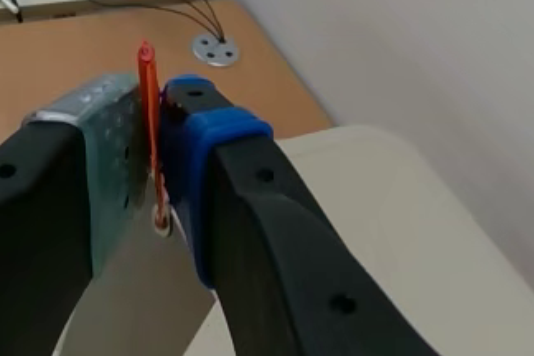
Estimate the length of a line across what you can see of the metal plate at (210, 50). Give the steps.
Physical size ≈ 7.3 cm
Edges: (194, 45), (240, 57)
Apparent size = √((240 − 194)² + (57 − 45)²) = 48 px
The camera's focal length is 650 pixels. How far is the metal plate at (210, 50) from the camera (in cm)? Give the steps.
Depth = focal length × physical size / apparent size = 650 × 7.3 / 48 = 98.9 cm
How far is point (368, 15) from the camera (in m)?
0.83
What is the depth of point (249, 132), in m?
0.10
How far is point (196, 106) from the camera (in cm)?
11.3
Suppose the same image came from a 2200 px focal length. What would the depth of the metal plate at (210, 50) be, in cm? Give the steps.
Depth = focal length × physical size / apparent size = 2200 × 7.3 / 48 = 334.6 cm
